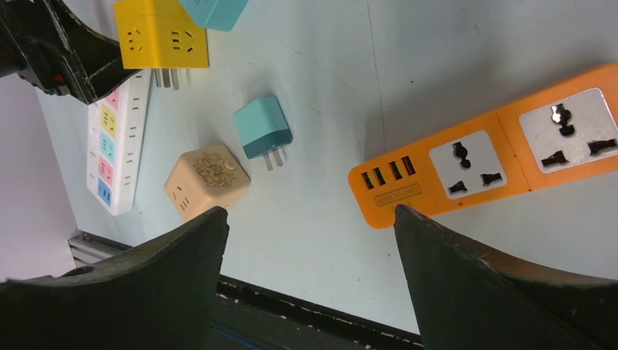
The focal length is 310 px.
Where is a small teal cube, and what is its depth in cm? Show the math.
Pixel: (262, 127)
Endpoints: (251, 102), (270, 149)
Size in the image = sqrt((270 - 251)**2 + (149 - 102)**2) = 51 px
True size ~ 4.4 cm
Depth = focal length * true size / size in the image = 310 * 4.4 / 51 = 26.7 cm
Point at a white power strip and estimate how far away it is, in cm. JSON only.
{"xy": [116, 113], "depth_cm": 38.8}
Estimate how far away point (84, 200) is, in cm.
59.6
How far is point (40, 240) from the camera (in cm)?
65.7
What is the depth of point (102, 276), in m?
0.067
